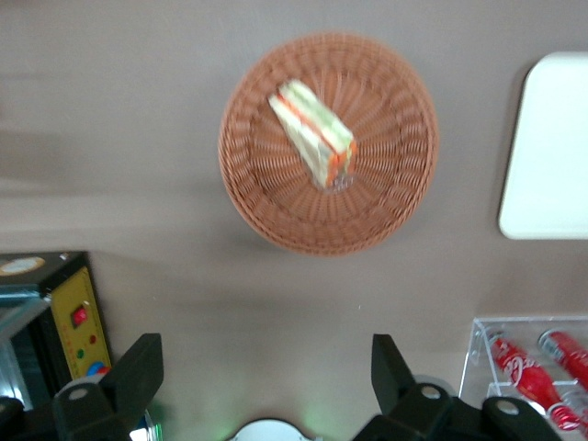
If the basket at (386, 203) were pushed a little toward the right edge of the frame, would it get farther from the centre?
Yes.
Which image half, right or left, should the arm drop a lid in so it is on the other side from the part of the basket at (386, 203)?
Left.
